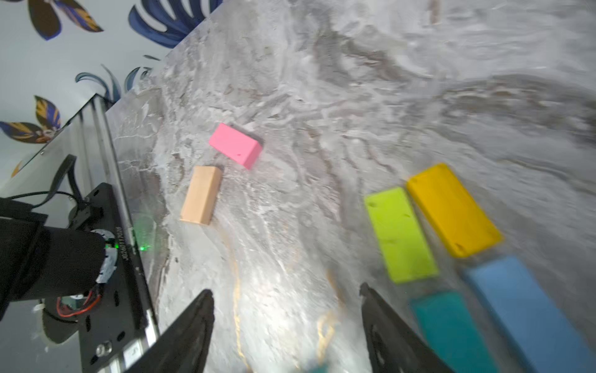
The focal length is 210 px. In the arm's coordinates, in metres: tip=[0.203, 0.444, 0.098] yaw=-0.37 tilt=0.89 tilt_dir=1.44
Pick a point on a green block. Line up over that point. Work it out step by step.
Green block: at (410, 263)
Where the gripper would land: (319, 290)
Gap right in the picture ≈ 0.068 m
Gap up in the picture ≈ 0.019 m
Picture right, in the arm's axes = (cos(yaw), sin(yaw)) = (cos(-0.37), sin(-0.37)) = (0.932, -0.362)
Picture up, in the arm's axes = (-sin(yaw), cos(yaw)) = (0.362, 0.932)
Move = gap right · picture right + gap up · picture up = 0.068 · (0.932, -0.362) + 0.019 · (0.362, 0.932) = (0.070, -0.007) m
Goal = tip + move = (0.203, 0.444) + (0.070, -0.007) = (0.273, 0.437) m
Distance to move = √(0.070² + (-0.007)²) = 0.070 m
Lined up before the move (within 0.02 m)? 0.070 ≥ 0.02, so no
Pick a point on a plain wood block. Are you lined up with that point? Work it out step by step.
Plain wood block: at (199, 202)
Where the gripper would land: (319, 290)
Gap right in the picture ≈ -0.121 m
Gap up in the picture ≈ 0.076 m
Picture right, in the arm's axes = (cos(yaw), sin(yaw)) = (cos(-0.37), sin(-0.37)) = (0.932, -0.362)
Picture up, in the arm's axes = (-sin(yaw), cos(yaw)) = (0.362, 0.932)
Move = gap right · picture right + gap up · picture up = -0.121 · (0.932, -0.362) + 0.076 · (0.362, 0.932) = (-0.085, 0.115) m
Goal = tip + move = (0.203, 0.444) + (-0.085, 0.115) = (0.118, 0.559) m
Distance to move = √((-0.085)² + 0.115²) = 0.143 m
Lined up (within 0.02 m)? 0.143 ≥ 0.02, so no
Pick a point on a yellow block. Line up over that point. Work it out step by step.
Yellow block: at (468, 233)
Where the gripper would land: (319, 290)
Gap right in the picture ≈ 0.107 m
Gap up in the picture ≈ 0.036 m
Picture right, in the arm's axes = (cos(yaw), sin(yaw)) = (cos(-0.37), sin(-0.37)) = (0.932, -0.362)
Picture up, in the arm's axes = (-sin(yaw), cos(yaw)) = (0.362, 0.932)
Move = gap right · picture right + gap up · picture up = 0.107 · (0.932, -0.362) + 0.036 · (0.362, 0.932) = (0.113, -0.005) m
Goal = tip + move = (0.203, 0.444) + (0.113, -0.005) = (0.316, 0.439) m
Distance to move = √(0.113² + (-0.005)²) = 0.113 m
Lined up before the move (within 0.02 m)? 0.113 ≥ 0.02, so no
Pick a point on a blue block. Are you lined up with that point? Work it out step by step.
Blue block: at (510, 296)
Where the gripper would land: (319, 290)
Gap right in the picture ≈ 0.120 m
Gap up in the picture ≈ 0.000 m
Picture right, in the arm's axes = (cos(yaw), sin(yaw)) = (cos(-0.37), sin(-0.37)) = (0.932, -0.362)
Picture up, in the arm's axes = (-sin(yaw), cos(yaw)) = (0.362, 0.932)
Move = gap right · picture right + gap up · picture up = 0.120 · (0.932, -0.362) + 0.000 · (0.362, 0.932) = (0.112, -0.043) m
Goal = tip + move = (0.203, 0.444) + (0.112, -0.043) = (0.315, 0.401) m
Distance to move = √(0.112² + (-0.043)²) = 0.120 m
Lined up (within 0.02 m)? 0.120 ≥ 0.02, so no
